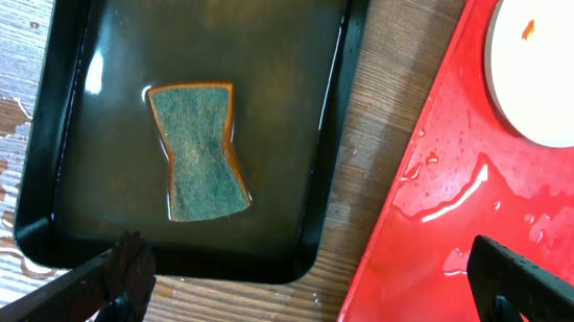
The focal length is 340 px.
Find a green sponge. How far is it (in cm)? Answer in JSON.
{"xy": [192, 106], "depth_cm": 22.2}
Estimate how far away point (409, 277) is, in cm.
30.9
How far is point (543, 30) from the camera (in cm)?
31.2
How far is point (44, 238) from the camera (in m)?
0.213
